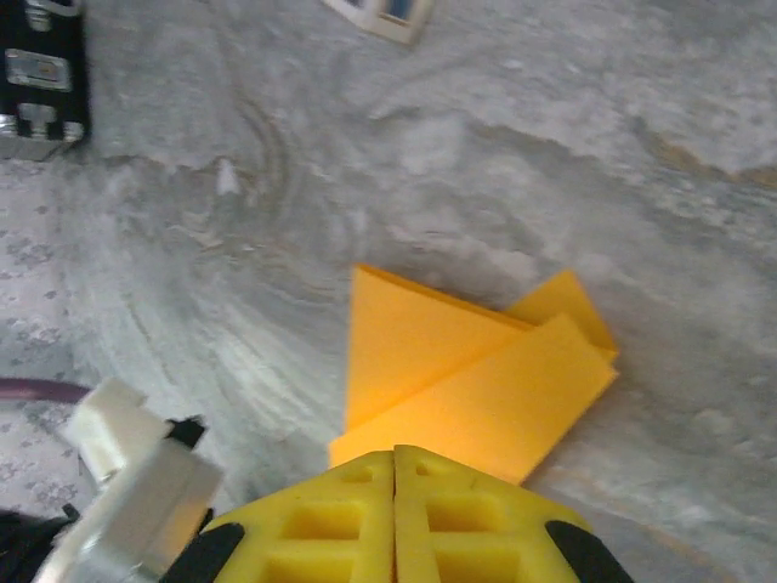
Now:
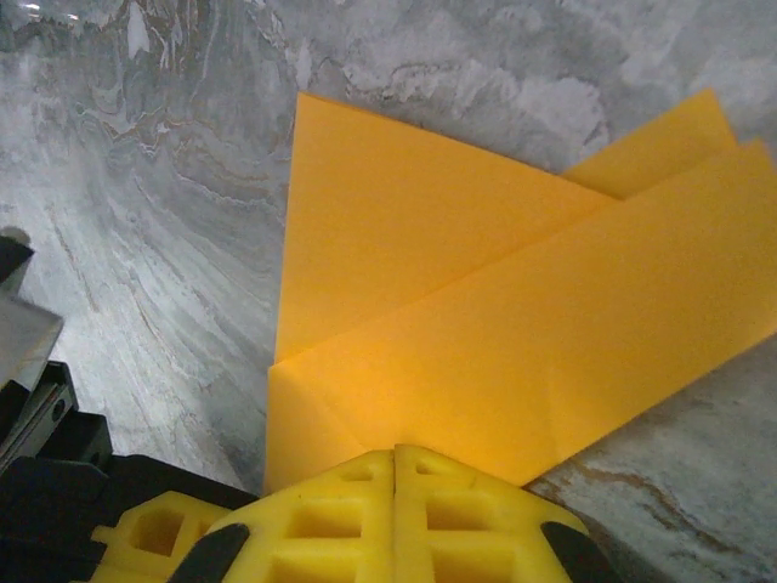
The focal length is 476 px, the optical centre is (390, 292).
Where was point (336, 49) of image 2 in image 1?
[383, 215]
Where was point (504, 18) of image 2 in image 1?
[482, 215]
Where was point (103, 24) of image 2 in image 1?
[196, 169]
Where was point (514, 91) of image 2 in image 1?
[490, 254]
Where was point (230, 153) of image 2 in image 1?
[304, 270]
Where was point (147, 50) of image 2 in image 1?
[236, 192]
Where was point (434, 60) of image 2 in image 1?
[444, 231]
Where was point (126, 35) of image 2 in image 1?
[217, 179]
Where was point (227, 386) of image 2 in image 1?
[300, 439]
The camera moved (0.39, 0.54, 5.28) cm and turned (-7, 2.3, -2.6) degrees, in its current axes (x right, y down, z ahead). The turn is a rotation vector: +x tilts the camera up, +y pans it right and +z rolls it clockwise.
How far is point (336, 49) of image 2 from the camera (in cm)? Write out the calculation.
Match in image 1: (383, 215)
Lens distortion: small
Without the rotation = (383, 215) rotated by (7, -2.3, 2.6) degrees = (368, 153)
Shift in y = 153 − 49 = 104 px
Pixels from centre = 153 − 292 = -139 px
Depth = (focal length × move down − pixels from centre × move ahead) ÷ shift = (476 × 0.54 − (-139) × 5.28) ÷ 104 = (257.04 − (-733.92)) ÷ 104 = 990.96 ÷ 104 = 9.5 cm
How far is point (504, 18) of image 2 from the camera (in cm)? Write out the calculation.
Match in image 1: (482, 215)
Lens distortion: small
Without the rotation = (482, 215) rotated by (7, -2.3, 2.6) degrees = (469, 159)
Shift in y = 159 − 18 = 141 px
Pixels from centre = 159 − 292 = -133 px
Depth = (focal length × move down − pixels from centre × move ahead) ÷ shift = (476 × 0.54 − (-133) × 5.28) ÷ 141 = (257.04 − (-702.24)) ÷ 141 = 959.28 ÷ 141 = 6.8 cm
